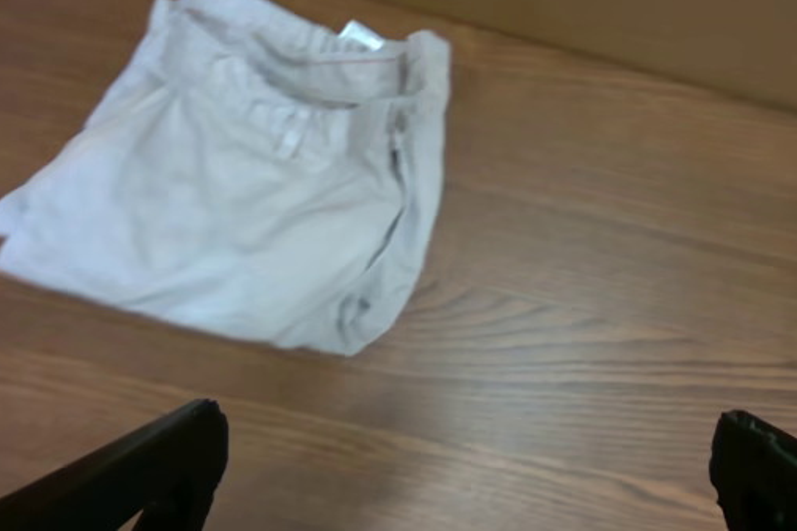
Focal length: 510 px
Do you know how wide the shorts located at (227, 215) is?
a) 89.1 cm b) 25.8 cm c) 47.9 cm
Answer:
b
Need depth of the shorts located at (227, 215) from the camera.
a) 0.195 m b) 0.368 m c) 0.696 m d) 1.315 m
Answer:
b
